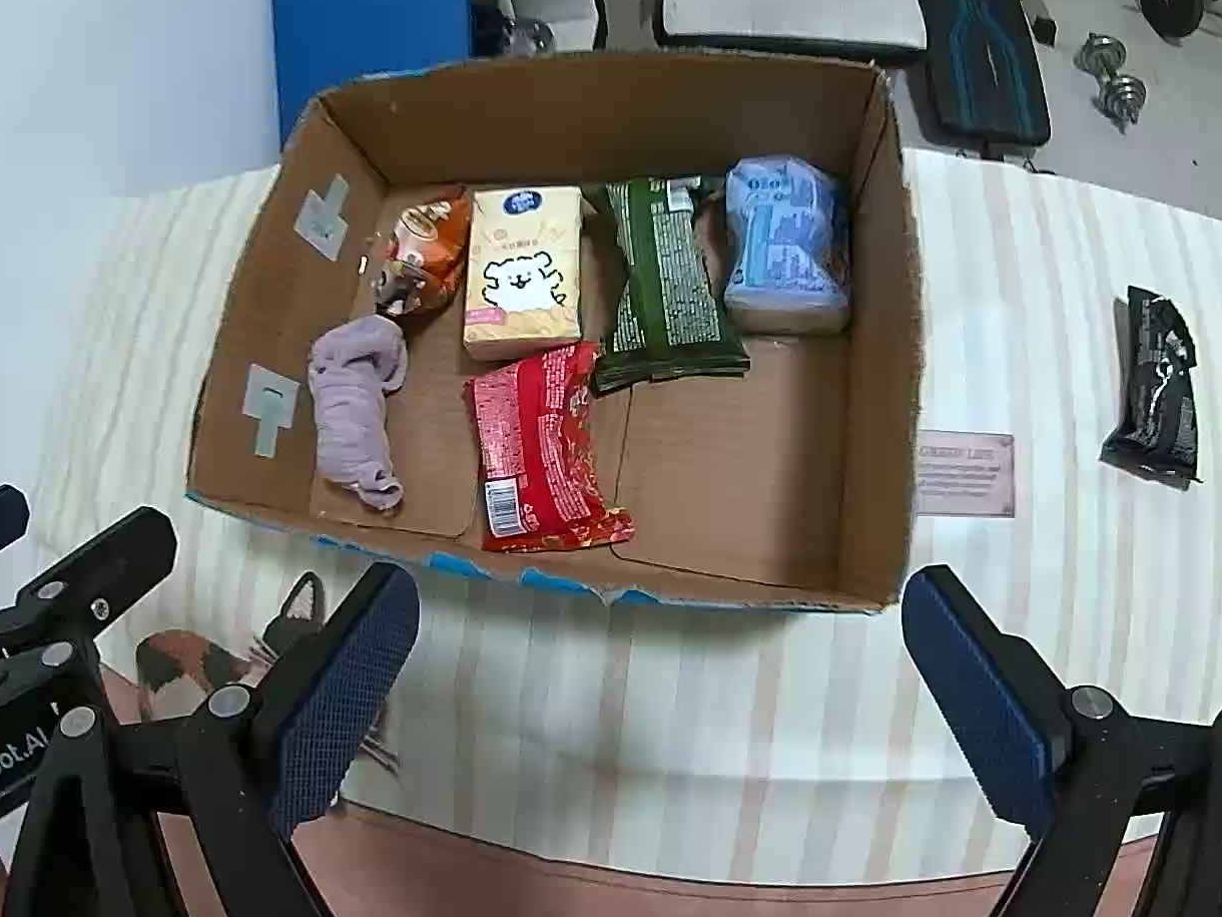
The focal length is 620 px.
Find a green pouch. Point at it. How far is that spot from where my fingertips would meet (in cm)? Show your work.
Where the fingertips would meet: at (663, 567), depth: about 12.9 cm
Green pouch: at (670, 329), depth: about 30.2 cm
Ahead = object depth - fingertip depth = 30.2 - 12.9 = 17.3 cm
Right of the fingertips: about 0.5 cm
Down from the fingertips: about -7.0 cm
Total distance = sqrt(ahead^2 + right^2 + down^2) = sqrt(17.3^2 + 0.5^2 + (-7.0)^2) = 18.7 cm
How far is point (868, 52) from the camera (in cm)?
75.7
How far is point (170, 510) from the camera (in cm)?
34.4
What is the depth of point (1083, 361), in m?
0.31
